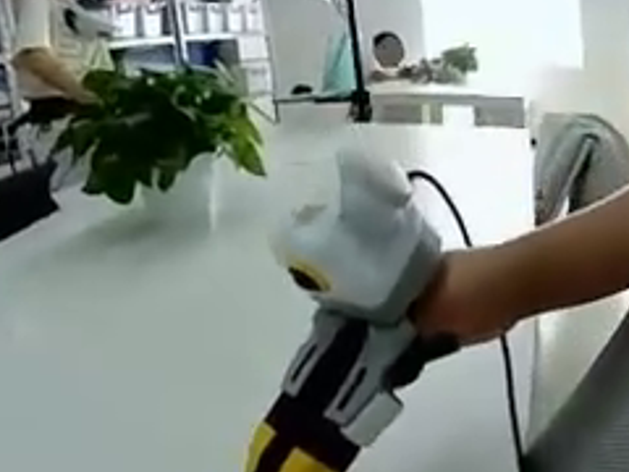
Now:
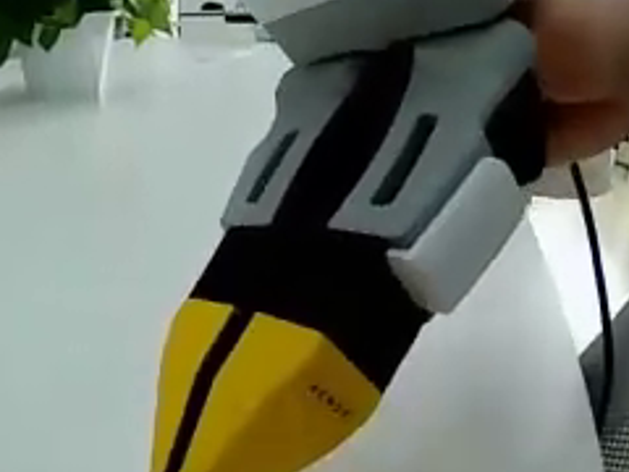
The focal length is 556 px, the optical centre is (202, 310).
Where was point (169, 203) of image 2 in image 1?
[270, 345]
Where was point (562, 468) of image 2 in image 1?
out of view
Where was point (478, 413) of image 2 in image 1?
out of view
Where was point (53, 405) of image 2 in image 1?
out of view
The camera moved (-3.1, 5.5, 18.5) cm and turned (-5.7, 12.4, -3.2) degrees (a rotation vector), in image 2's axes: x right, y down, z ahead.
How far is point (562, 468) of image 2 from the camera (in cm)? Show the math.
In image 1: out of view, so can't triangulate
Depth by eye: about 17.3 cm
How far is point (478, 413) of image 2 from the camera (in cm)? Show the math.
In image 1: out of view, so can't triangulate
Depth by eye: about 20.1 cm
